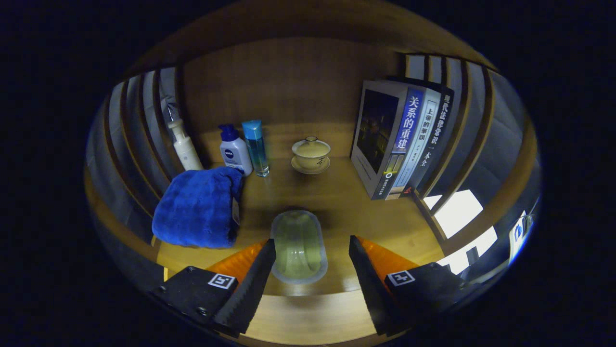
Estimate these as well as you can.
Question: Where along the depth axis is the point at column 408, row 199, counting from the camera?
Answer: About 262 mm

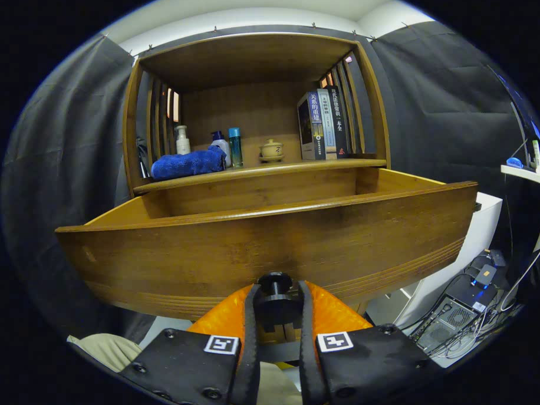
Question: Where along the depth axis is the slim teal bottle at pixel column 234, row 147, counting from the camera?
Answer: About 602 mm

